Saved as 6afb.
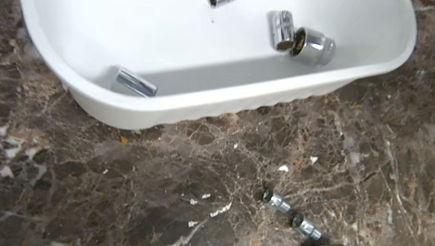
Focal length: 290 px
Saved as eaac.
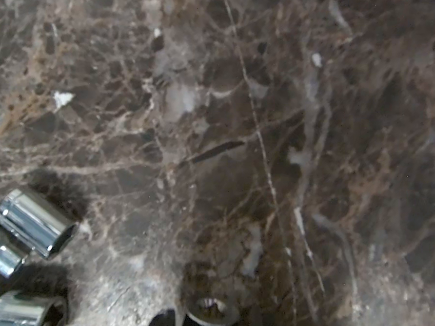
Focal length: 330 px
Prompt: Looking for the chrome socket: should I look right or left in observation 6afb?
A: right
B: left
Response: A

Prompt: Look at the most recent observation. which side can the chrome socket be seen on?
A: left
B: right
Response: A

